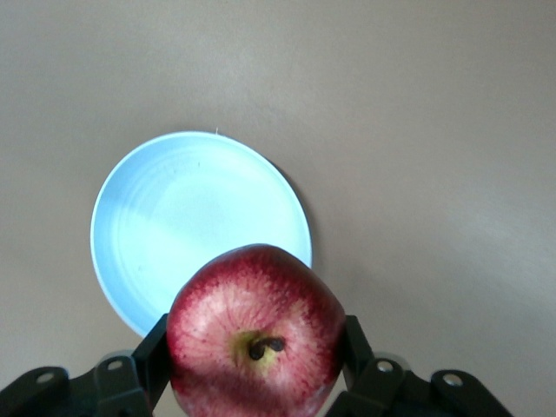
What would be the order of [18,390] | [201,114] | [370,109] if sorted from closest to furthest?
[18,390] → [370,109] → [201,114]

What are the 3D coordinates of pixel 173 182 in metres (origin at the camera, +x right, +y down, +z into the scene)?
(-0.096, -0.027, 0.302)

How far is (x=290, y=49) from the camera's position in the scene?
0.278 metres

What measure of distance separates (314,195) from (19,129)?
0.291 m

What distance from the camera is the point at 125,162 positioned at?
287 millimetres

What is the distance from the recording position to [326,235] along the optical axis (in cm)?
29.6

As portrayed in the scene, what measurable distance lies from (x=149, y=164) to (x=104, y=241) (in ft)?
0.276

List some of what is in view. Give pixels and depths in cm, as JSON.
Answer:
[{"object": "blue plate", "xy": [174, 217], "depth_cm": 30.9}, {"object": "dark-red apple", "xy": [255, 331], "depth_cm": 12.1}]

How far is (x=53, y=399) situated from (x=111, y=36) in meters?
0.302

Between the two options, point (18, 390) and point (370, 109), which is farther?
point (370, 109)

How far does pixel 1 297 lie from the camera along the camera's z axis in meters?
0.353

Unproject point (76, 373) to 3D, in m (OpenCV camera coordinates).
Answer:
(-0.217, 0.171, 0.354)

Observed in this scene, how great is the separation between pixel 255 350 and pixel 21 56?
1.175ft

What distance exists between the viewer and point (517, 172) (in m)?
0.267

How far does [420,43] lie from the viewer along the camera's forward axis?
264mm

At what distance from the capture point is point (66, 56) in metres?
0.306

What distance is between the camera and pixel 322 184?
290 millimetres

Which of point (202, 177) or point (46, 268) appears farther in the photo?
point (46, 268)
